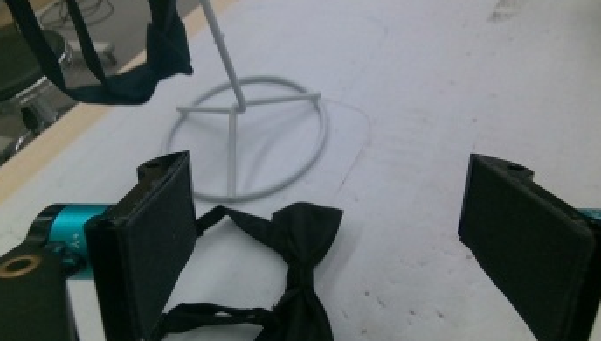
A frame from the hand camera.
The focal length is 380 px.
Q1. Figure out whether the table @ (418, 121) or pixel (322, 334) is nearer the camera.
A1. pixel (322, 334)

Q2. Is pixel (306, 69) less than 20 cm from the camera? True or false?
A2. false

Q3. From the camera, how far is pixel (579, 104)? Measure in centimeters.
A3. 27.8

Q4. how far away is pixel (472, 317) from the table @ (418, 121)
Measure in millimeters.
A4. 144

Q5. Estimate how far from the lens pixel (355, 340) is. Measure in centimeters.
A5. 20.1

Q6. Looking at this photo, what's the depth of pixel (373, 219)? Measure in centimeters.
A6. 24.3

